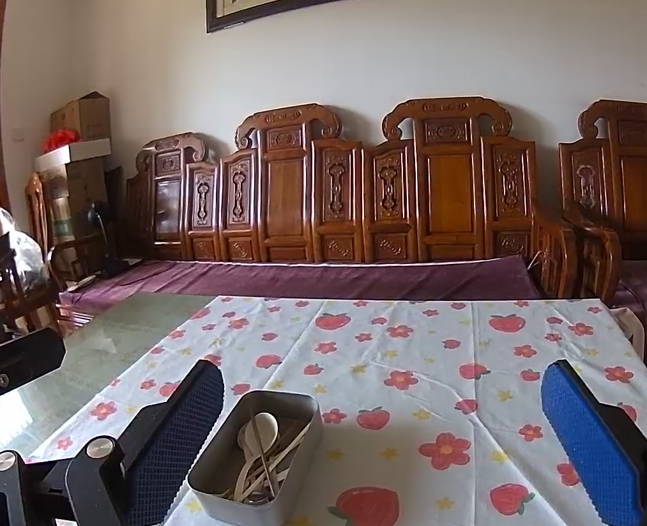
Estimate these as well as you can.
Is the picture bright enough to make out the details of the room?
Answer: Yes, the room is evenly lit and the details are reasonably clear.
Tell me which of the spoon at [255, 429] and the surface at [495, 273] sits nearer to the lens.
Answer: spoon at [255, 429]
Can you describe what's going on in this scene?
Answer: A table partly covered by a white cloth with a fruit and flower print stands in front of carved wooden seating along a pale wall. A gray container of utensils sits on the cloth, between two gripper fingers with blue pads. Cardboard boxes are stacked in the corner at the left.
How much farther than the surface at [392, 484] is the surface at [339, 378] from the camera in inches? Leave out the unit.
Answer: 9.4
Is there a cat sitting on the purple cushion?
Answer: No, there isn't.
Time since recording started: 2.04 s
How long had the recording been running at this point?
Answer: 2.04 s
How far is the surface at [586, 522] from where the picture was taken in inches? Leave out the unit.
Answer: 11.4
